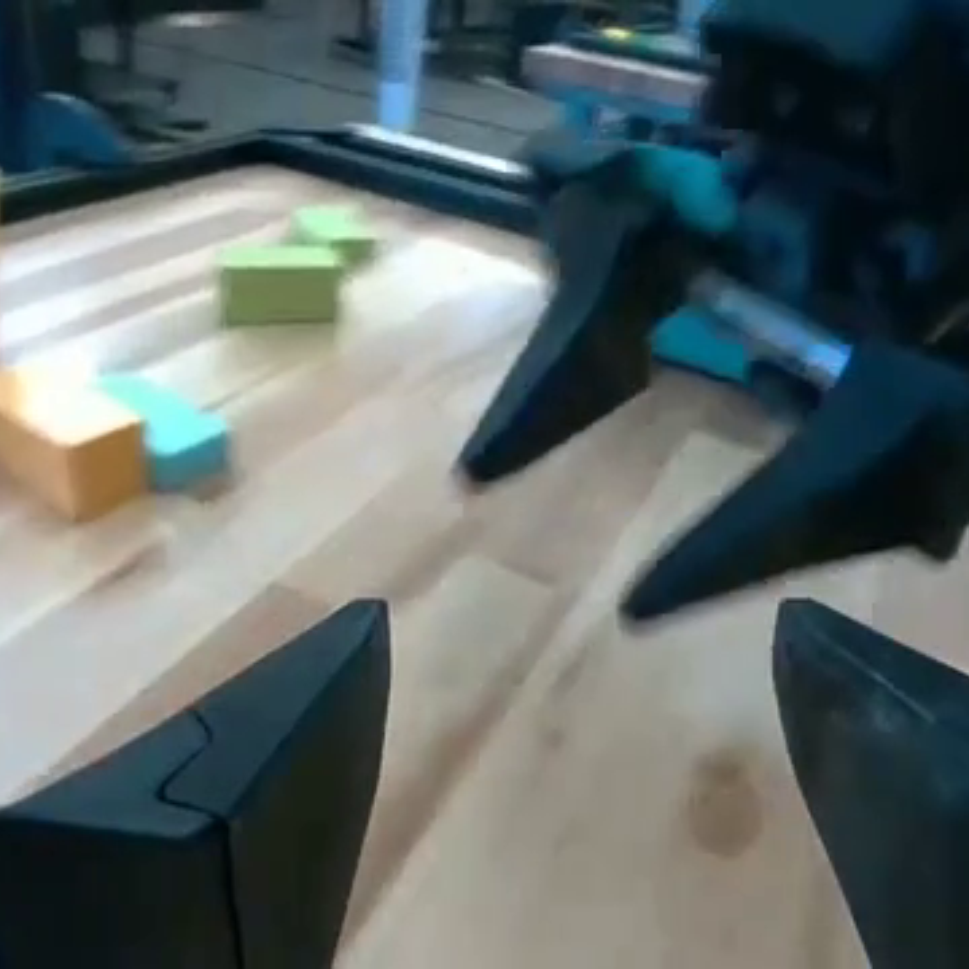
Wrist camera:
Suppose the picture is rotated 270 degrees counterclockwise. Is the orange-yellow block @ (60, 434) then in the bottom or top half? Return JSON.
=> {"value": "top"}
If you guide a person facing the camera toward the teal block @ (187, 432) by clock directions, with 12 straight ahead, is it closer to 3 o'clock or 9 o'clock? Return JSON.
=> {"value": "3 o'clock"}
